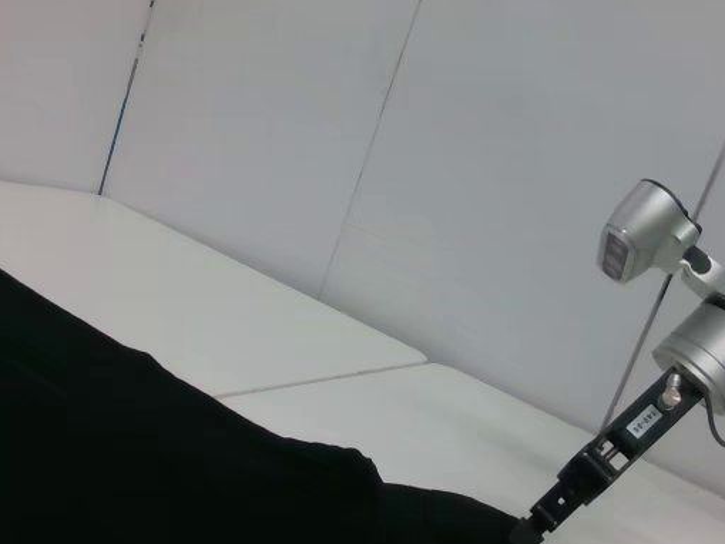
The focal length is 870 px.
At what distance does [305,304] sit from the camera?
3.308ft

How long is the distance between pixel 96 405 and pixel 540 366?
0.536 metres

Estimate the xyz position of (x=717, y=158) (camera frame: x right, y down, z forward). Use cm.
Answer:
(34.3, -10.9, 86.6)

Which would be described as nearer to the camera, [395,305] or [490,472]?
[490,472]

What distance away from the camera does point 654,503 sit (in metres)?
0.765

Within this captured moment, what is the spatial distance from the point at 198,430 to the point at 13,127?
25.15 inches

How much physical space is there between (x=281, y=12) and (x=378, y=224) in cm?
28.2

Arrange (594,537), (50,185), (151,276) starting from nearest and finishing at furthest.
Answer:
(594,537) < (151,276) < (50,185)

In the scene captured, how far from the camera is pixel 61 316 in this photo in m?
0.671

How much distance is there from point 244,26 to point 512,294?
46.4 centimetres

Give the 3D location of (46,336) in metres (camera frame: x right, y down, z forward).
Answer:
(-0.230, 0.047, 0.624)

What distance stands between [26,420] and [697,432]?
2.143ft

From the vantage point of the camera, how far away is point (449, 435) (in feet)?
2.463

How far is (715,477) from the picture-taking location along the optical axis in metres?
0.870

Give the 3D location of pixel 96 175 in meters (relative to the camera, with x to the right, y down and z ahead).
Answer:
(-0.357, -0.129, 1.158)

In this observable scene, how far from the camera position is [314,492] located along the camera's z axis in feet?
1.742

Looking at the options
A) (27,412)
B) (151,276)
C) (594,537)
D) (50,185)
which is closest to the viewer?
(27,412)

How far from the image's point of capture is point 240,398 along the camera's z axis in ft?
2.185

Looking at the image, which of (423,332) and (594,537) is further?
(423,332)

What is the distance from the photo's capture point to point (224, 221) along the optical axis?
1109 millimetres

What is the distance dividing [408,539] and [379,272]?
0.532 metres

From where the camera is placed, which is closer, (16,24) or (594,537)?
(594,537)

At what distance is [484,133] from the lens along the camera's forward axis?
37.75 inches
